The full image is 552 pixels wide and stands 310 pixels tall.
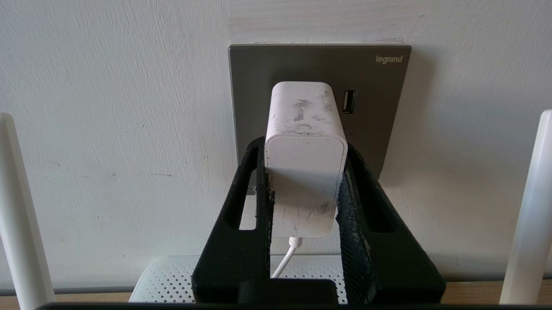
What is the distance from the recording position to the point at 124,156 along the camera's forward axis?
6.86 inches

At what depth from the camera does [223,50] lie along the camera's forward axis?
146mm

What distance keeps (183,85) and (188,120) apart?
2.1 centimetres

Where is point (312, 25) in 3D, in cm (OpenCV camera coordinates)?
(1.9, -6.7, 14.1)

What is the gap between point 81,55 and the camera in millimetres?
147

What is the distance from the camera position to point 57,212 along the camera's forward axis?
0.19 meters

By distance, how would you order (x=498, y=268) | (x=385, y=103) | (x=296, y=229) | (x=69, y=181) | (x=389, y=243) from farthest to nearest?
1. (x=498, y=268)
2. (x=69, y=181)
3. (x=385, y=103)
4. (x=296, y=229)
5. (x=389, y=243)

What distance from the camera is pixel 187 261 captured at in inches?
8.51

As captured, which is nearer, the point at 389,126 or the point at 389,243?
the point at 389,243

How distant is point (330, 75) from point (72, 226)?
0.664ft

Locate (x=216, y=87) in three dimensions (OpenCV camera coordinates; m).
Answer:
(-0.032, -0.039, 0.156)

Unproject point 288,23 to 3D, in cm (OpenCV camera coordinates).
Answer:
(0.7, -6.7, 14.1)

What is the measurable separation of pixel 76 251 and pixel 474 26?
0.29 metres

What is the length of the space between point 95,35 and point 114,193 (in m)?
0.10

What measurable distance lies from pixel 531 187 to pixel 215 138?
0.16 meters

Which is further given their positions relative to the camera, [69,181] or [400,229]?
[69,181]

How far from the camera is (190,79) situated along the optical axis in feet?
0.51

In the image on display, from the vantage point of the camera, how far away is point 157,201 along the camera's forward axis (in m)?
0.19

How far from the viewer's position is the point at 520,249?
0.13m

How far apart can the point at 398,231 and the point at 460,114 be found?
125 millimetres

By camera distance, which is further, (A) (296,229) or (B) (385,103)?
(B) (385,103)

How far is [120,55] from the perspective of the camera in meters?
0.15

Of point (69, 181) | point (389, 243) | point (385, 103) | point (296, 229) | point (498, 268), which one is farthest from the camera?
point (498, 268)
